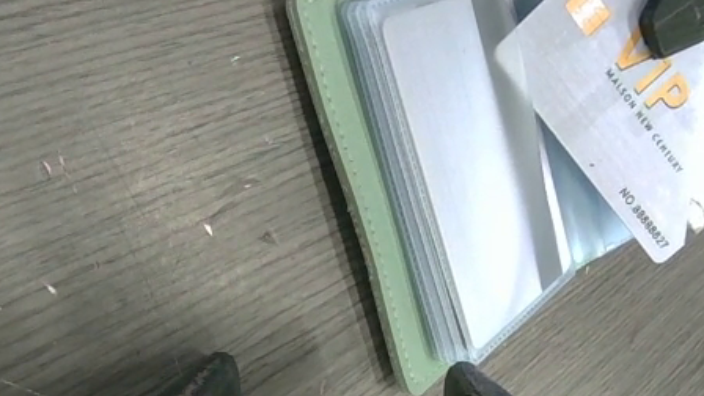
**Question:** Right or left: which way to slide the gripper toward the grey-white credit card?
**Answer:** Compared with the jaws, the grey-white credit card is off to the right.

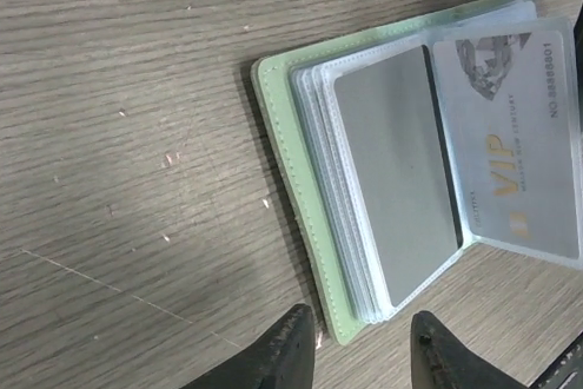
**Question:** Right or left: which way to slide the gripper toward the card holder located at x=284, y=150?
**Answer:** Compared with the jaws, the card holder located at x=284, y=150 is off to the left.

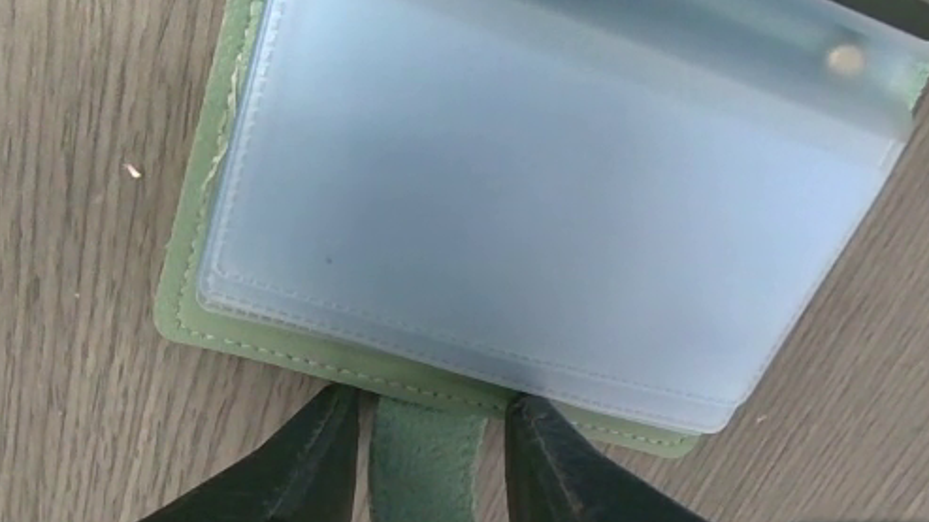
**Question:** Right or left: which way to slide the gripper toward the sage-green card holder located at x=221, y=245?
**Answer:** Compared with the jaws, the sage-green card holder located at x=221, y=245 is off to the left.

